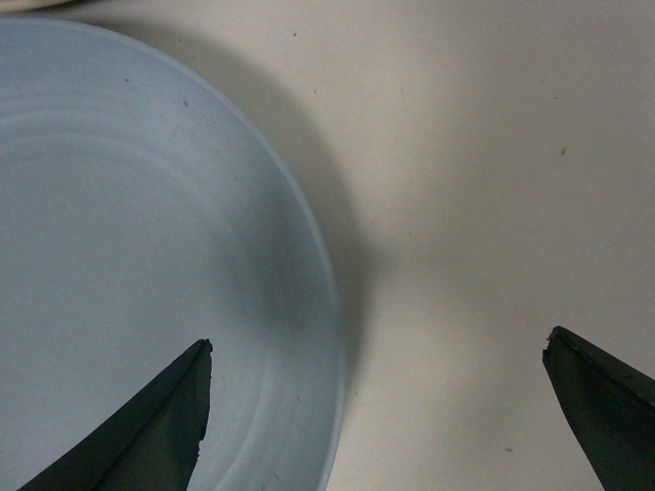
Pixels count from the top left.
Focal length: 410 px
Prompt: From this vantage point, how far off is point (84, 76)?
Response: 144 mm

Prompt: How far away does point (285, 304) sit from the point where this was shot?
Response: 142 mm

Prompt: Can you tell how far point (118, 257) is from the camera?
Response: 152 mm

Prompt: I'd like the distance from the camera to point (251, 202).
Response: 143 mm

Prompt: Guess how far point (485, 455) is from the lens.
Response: 146 mm

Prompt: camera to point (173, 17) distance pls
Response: 158 mm

